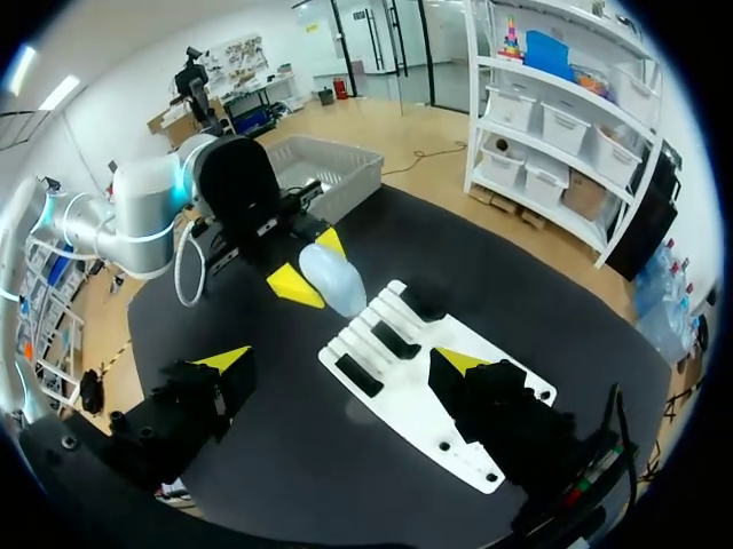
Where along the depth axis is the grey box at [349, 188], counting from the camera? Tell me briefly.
Approximately 430 millimetres.
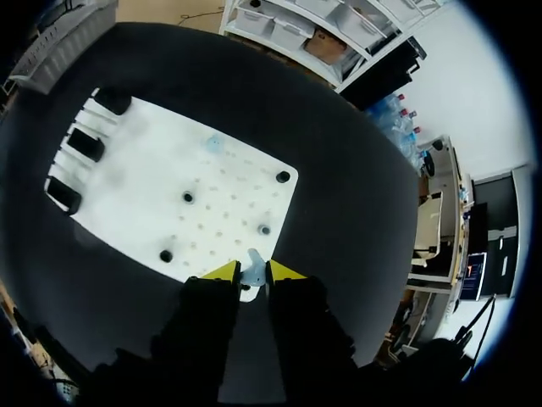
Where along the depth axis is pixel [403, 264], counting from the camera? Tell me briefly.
Approximately 282 millimetres.
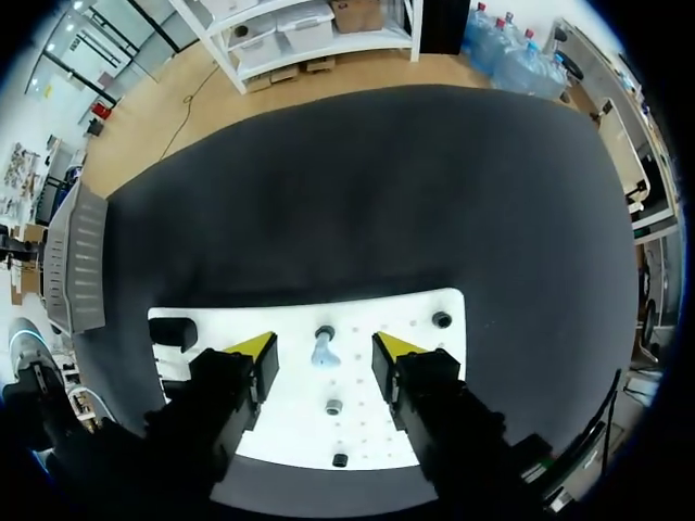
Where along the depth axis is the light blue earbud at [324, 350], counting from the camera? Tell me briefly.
Approximately 125 millimetres.
